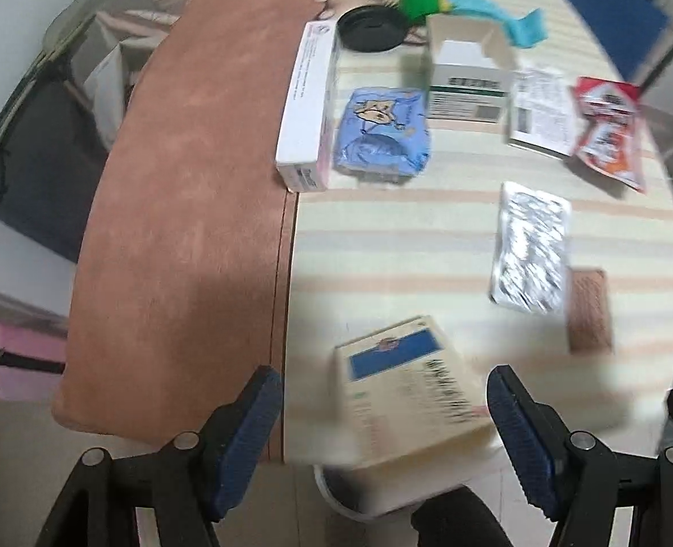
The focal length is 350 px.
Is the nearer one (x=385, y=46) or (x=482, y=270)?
(x=482, y=270)

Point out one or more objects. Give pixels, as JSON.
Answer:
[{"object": "blurred medicine box", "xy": [409, 392]}]

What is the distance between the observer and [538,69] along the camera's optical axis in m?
0.31

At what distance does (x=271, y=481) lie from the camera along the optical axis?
882 millimetres

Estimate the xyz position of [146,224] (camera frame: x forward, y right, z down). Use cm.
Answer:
(32.1, -19.7, -5.0)

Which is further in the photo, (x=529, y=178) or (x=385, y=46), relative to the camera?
(x=385, y=46)

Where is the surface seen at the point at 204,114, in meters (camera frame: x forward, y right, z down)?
(0.349, -0.154, -0.178)

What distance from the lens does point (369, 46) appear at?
0.34 metres

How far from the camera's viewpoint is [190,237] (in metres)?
0.31

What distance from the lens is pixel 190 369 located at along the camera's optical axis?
278 millimetres

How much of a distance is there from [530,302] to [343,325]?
0.16m

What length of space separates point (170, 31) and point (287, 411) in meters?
0.58

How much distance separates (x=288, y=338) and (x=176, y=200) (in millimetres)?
183

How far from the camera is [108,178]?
1.144 feet

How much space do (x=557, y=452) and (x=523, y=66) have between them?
41.5cm

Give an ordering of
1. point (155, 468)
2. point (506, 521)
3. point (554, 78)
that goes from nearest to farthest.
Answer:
point (155, 468)
point (554, 78)
point (506, 521)

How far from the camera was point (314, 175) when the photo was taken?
0.28 meters

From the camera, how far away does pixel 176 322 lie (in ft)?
0.95
